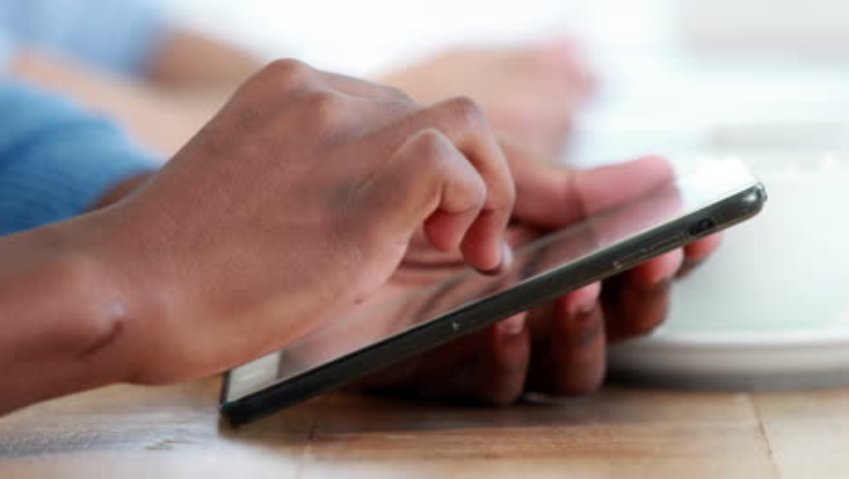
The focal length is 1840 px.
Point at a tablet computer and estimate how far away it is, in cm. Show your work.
Location: (497, 296)
Opposite edges: (220, 405), (753, 182)
Size in the image = sqrt((753 - 220)^2 + (405 - 182)^2) = 578 px
True size ≈ 18.8 cm
Depth = focal length * true size / size in the image = 1840 * 18.8 / 578 = 59.8 cm
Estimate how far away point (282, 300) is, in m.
0.567
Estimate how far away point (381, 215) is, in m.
0.564
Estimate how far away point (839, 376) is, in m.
0.659
